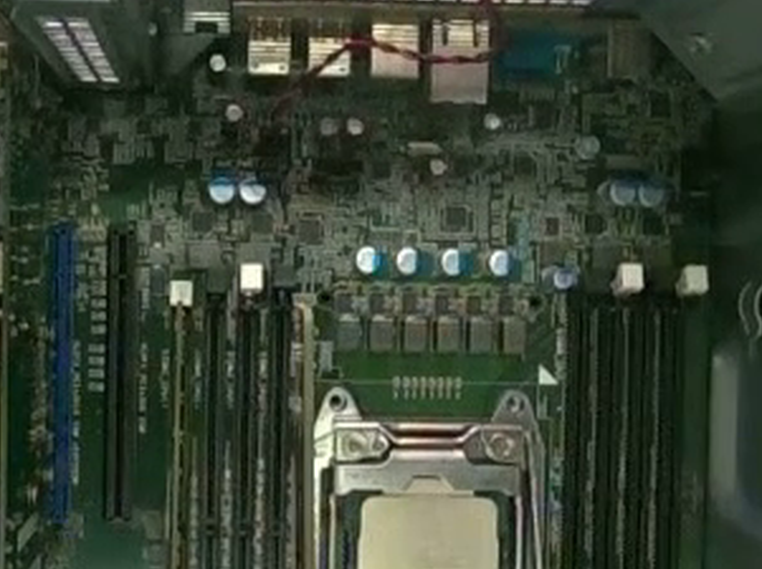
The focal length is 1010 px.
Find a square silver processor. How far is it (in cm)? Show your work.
Location: (429, 562)
Endpoints: (358, 561), (499, 561)
Size in pixels = 499 - 358 = 141 px
Actual size ≈ 4.4 cm
Depth = focal length · actual size / size in pixels = 1010 · 4.4 / 141 = 31.5 cm
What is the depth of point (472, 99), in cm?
28.6
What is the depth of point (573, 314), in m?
0.316
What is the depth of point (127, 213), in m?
0.313
